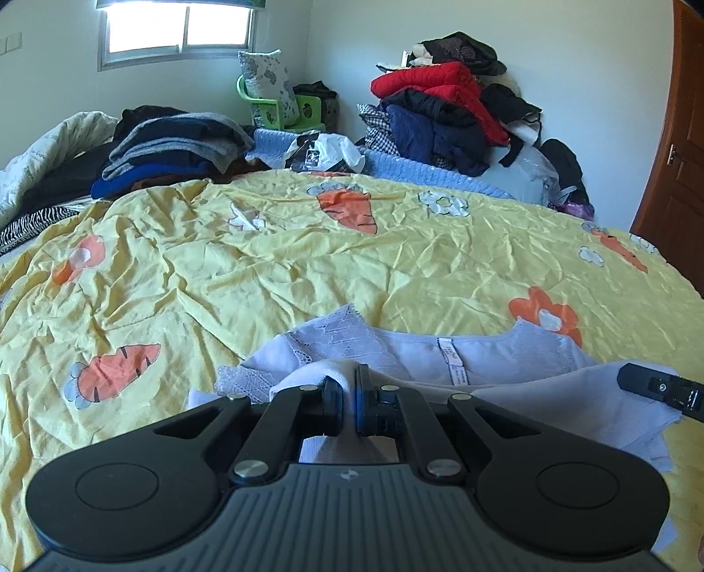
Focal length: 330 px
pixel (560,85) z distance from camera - 132.8 centimetres.
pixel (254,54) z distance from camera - 151.4 centimetres.
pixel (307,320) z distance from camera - 27.6 centimetres.
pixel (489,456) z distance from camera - 6.2 centimetres.
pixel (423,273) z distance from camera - 36.1 centimetres.
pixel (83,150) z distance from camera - 62.4 centimetres.
